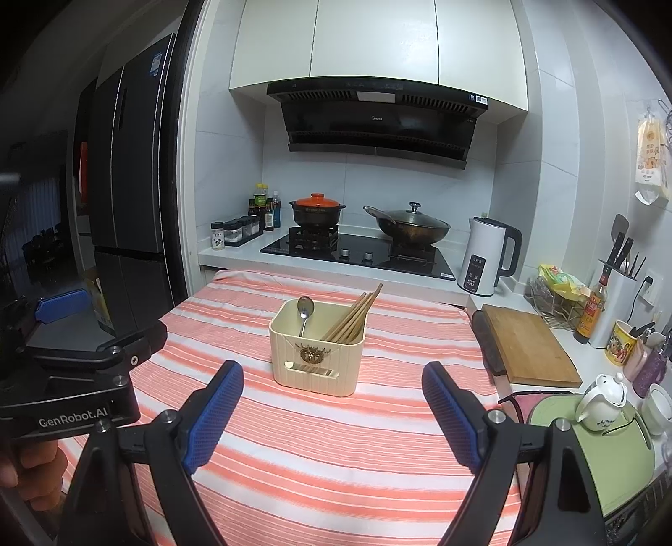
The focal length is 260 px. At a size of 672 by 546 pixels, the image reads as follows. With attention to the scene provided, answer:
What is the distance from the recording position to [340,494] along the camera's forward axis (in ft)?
0.90

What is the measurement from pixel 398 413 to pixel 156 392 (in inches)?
18.00

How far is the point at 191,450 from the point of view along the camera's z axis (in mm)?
67

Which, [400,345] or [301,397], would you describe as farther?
[400,345]

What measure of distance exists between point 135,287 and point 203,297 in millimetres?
762

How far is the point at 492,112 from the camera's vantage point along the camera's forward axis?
79.2cm

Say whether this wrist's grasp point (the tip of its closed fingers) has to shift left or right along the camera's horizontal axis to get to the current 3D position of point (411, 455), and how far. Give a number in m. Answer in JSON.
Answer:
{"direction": "right", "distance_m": 0.124}

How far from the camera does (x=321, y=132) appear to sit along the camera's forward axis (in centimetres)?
107.7

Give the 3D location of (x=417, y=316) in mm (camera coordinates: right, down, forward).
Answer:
(247, 77, 723)

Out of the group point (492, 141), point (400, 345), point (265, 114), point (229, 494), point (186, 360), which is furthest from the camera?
point (265, 114)

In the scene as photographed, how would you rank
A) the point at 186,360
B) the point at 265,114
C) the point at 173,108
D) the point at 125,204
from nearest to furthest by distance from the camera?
1. the point at 186,360
2. the point at 173,108
3. the point at 125,204
4. the point at 265,114

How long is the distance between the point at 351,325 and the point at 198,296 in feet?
1.66

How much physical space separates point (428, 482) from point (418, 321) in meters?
0.47

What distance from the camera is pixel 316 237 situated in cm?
109.8

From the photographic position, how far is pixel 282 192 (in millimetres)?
1411

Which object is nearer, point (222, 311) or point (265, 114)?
point (222, 311)

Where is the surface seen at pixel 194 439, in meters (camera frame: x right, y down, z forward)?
(-0.048, 0.052, 0.070)

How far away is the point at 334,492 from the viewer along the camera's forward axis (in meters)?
0.28

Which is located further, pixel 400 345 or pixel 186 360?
pixel 400 345

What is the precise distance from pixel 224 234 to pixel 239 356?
2.332ft

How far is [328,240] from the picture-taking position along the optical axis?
108.8cm

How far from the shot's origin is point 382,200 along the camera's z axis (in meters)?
1.31

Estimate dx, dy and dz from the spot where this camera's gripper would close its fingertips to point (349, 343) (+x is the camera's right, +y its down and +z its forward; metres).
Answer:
(0.031, 0.064, 0.355)

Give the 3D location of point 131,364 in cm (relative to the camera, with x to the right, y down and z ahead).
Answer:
(-9.5, 3.5, 9.2)

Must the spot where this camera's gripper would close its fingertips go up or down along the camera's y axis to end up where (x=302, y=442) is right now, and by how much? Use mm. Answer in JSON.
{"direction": "down", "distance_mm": 201}

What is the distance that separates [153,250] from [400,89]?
48.45 inches

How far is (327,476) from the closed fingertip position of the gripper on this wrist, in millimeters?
288
